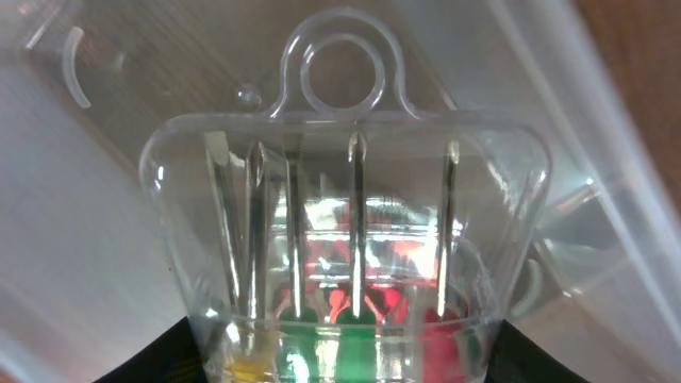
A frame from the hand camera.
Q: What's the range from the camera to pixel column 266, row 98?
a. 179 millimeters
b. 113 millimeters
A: a
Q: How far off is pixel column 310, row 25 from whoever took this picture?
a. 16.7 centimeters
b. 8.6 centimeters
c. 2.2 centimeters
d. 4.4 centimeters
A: a
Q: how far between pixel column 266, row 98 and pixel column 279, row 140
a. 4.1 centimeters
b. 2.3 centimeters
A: b
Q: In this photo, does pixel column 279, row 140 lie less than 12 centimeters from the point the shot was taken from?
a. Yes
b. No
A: b
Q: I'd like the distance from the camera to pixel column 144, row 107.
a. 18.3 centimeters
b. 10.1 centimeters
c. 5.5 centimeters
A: a
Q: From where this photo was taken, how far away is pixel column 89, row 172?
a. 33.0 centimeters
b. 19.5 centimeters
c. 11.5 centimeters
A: b
